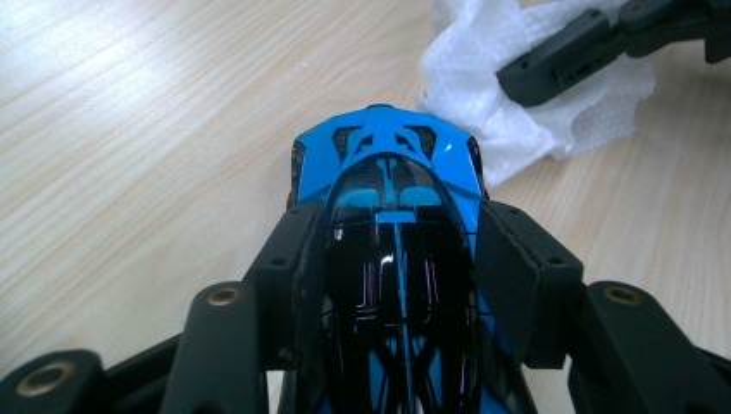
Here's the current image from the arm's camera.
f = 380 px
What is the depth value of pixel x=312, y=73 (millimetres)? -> 184
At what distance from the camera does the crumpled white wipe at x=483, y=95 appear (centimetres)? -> 14.4
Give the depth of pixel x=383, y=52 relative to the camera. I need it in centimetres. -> 19.3
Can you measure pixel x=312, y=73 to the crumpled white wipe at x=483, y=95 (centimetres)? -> 8.5
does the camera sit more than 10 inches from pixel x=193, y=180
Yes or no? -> no
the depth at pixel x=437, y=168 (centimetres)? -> 12.2
